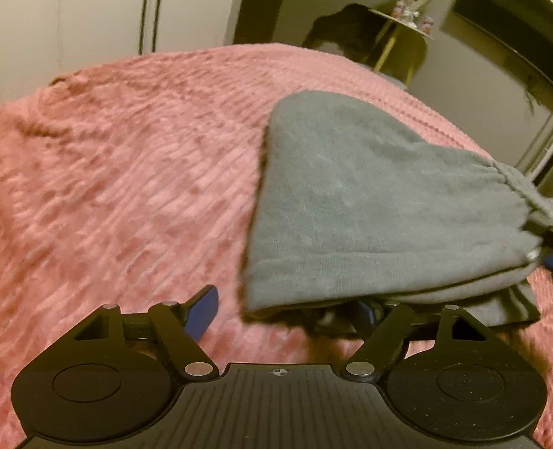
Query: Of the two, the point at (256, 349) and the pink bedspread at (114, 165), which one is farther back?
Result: the pink bedspread at (114, 165)
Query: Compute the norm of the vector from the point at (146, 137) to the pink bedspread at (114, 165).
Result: roughly 0.047 meters
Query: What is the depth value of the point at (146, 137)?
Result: roughly 0.236 meters
